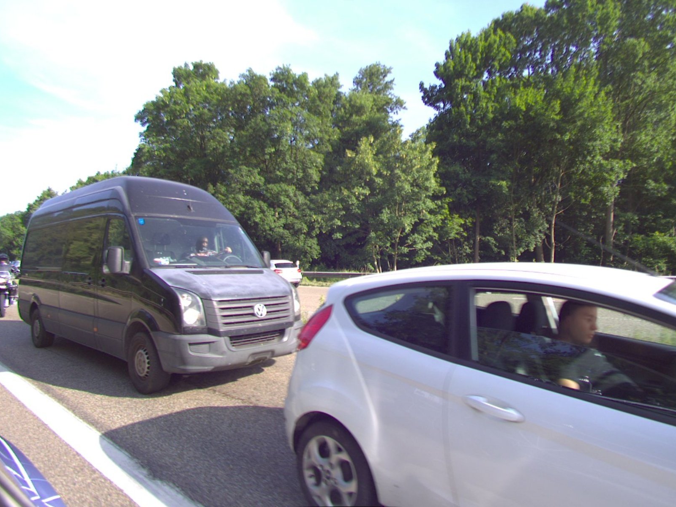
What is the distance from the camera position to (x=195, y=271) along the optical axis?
5.00 metres

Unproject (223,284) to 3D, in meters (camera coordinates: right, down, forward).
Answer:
(-1.31, 0.34, 4.89)

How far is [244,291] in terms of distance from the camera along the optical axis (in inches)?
192

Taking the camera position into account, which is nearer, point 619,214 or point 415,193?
point 415,193

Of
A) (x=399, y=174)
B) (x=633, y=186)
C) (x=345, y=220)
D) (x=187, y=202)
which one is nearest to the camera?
(x=187, y=202)

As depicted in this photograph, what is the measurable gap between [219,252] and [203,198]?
2.69 feet

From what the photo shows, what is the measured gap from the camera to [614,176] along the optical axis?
29.4 metres

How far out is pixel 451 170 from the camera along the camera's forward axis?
102 ft

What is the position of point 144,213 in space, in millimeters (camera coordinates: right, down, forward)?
(-2489, -503, 5500)

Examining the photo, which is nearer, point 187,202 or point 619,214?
point 187,202

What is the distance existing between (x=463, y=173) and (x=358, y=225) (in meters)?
10.1

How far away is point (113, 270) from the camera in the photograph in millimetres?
4959

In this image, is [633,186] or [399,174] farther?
[633,186]

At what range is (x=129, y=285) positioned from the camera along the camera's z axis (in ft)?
16.4

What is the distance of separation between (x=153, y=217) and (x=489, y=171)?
29920mm

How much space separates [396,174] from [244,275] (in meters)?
21.1

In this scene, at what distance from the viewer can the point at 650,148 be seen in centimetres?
3423

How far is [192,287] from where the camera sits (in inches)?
180

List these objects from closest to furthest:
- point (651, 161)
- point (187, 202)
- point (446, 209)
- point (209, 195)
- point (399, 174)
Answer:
1. point (187, 202)
2. point (209, 195)
3. point (399, 174)
4. point (446, 209)
5. point (651, 161)

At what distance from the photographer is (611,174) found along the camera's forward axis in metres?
29.4

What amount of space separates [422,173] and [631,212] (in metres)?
24.8

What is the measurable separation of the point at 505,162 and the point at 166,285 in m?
31.5

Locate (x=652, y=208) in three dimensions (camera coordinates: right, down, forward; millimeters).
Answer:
(36234, -4974, 47392)
